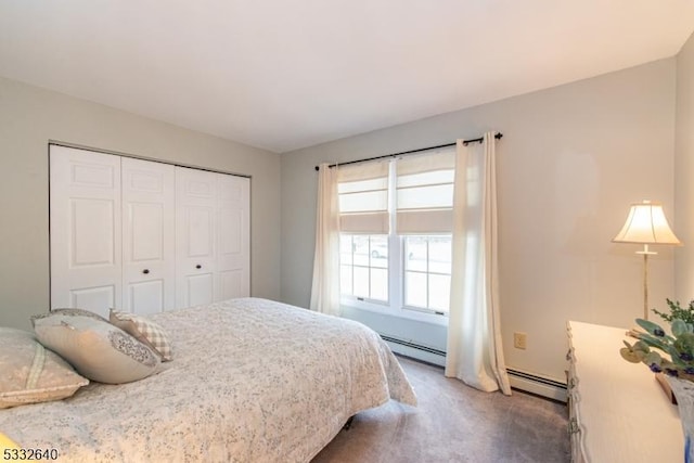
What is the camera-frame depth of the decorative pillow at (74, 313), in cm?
144.6
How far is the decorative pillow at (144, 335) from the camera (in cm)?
147.1
